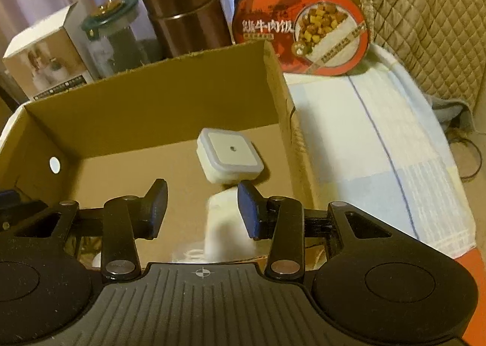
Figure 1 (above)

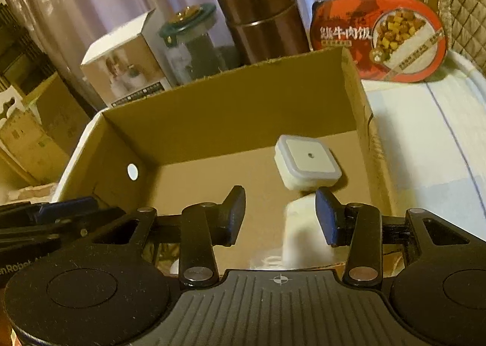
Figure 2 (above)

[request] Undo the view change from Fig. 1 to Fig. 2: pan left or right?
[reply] right
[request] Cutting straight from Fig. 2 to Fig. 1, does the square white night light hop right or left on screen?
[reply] left
